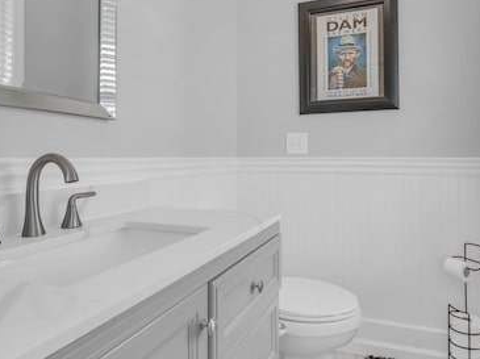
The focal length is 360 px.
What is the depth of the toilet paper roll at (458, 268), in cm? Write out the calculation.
Edges: (444, 259), (470, 275)
Physical size: about 14.1 cm
Size in the image = sqrt((470 - 444)^2 + (275 - 259)^2) = 31 px
Distance = focal length * physical size / size in the image = 360 * 14.1 / 31 = 163.7 cm
